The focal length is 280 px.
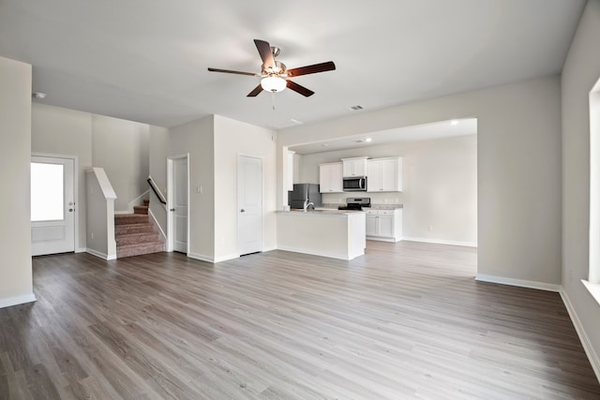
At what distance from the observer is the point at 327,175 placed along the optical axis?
887cm

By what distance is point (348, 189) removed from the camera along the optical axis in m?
8.42

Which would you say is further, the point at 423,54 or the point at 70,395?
the point at 423,54

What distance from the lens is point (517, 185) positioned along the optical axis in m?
3.75

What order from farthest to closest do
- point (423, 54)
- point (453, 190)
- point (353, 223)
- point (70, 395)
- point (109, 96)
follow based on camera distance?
point (453, 190) > point (353, 223) > point (109, 96) > point (423, 54) > point (70, 395)

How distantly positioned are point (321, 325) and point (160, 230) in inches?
201

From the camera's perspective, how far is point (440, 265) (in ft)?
16.2

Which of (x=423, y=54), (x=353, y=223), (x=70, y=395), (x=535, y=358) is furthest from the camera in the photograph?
(x=353, y=223)

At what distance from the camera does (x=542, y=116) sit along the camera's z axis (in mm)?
3590

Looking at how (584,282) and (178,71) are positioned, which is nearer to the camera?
(584,282)

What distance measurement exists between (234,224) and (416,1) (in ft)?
14.9

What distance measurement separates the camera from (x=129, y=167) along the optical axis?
314 inches

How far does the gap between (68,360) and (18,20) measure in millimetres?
2824

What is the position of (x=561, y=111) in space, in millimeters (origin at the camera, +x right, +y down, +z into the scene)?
(3181, -1085, 3459)

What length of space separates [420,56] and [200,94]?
2979 mm

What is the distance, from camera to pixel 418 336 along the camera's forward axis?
8.01 feet

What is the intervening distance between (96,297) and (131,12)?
308 cm

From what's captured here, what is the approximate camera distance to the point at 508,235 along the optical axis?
3830mm

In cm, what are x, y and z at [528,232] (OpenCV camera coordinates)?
(297, 43, 369)

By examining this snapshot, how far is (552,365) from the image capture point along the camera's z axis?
6.62 feet

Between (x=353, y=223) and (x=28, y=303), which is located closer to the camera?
(x=28, y=303)

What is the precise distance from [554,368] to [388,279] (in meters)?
2.20

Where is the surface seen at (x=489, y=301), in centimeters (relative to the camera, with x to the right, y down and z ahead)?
(217, 116, 325)
